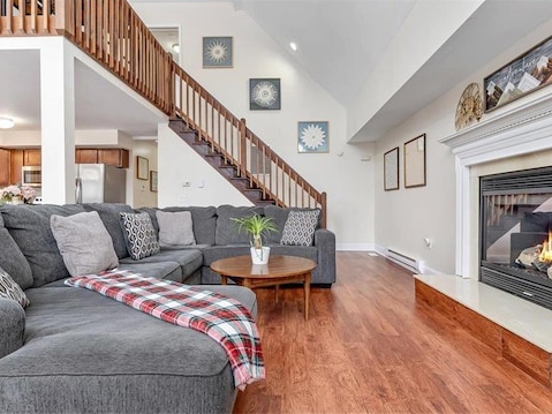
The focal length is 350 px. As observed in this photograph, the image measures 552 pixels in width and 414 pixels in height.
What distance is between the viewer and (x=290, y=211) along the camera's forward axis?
4337 mm

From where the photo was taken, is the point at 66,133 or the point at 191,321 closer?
the point at 191,321

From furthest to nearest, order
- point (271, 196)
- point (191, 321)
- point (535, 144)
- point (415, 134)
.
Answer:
point (271, 196), point (415, 134), point (535, 144), point (191, 321)

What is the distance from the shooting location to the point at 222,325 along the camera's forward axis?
47.8 inches

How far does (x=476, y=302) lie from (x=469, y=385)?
2.74 ft

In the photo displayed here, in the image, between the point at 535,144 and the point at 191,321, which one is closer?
the point at 191,321

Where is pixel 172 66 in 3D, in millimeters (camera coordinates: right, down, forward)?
(-1717, -2333, 5817)

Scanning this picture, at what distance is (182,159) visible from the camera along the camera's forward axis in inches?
233

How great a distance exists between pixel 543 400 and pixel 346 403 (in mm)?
864

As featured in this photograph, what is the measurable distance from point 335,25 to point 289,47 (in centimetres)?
186

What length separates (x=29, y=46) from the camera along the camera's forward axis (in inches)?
118

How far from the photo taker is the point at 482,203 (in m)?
2.91

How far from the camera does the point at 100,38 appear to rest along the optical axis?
11.6ft

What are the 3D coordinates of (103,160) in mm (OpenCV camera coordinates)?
(-3177, -849, 6485)

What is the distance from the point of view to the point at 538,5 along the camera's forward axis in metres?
2.09

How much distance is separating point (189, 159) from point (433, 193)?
3.86 metres

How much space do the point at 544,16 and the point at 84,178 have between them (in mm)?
6290

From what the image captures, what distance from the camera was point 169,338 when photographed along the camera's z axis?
1108 mm

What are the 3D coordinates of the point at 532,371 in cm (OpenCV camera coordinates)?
(126, 81, 168)

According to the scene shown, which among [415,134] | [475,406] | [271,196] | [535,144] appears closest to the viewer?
[475,406]

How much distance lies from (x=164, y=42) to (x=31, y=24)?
5.10m

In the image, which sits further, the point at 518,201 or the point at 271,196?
the point at 271,196

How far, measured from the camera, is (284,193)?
19.7 ft
